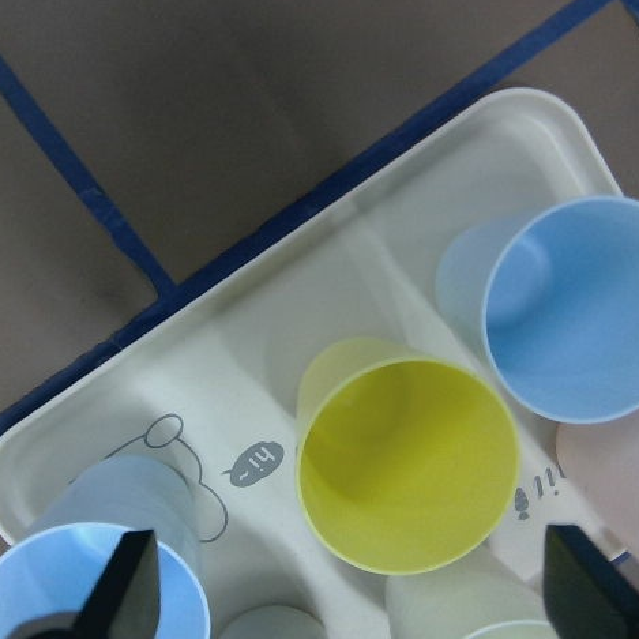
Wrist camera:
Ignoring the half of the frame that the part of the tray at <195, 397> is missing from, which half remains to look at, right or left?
left

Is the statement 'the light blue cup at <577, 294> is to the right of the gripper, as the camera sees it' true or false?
true

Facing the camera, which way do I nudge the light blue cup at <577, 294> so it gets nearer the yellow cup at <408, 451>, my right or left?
right

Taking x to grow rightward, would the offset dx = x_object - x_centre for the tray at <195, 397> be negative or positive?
negative

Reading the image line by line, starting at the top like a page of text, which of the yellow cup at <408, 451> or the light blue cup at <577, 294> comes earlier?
the light blue cup

